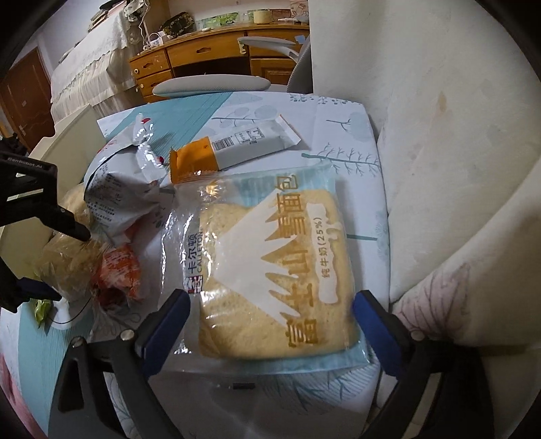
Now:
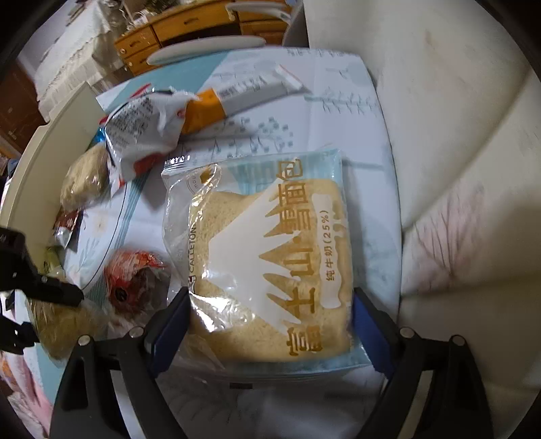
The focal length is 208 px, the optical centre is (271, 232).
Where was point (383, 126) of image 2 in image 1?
[381, 188]
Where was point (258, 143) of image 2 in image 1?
hidden
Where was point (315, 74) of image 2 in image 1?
[315, 126]
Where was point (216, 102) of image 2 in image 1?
[210, 154]
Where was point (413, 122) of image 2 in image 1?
[413, 193]
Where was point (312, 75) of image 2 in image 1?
[313, 127]
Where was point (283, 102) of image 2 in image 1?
[279, 157]
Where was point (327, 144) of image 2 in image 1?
hidden
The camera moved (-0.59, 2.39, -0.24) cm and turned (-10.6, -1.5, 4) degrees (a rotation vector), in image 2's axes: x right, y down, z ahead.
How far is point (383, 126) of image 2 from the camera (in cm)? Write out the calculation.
Match in image 1: (381, 188)
Lens distortion: too large to triangulate
Depth ≈ 16.1 cm
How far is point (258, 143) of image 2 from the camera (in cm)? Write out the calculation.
Match in image 1: hidden, so can't triangulate
Depth ≈ 16.6 cm
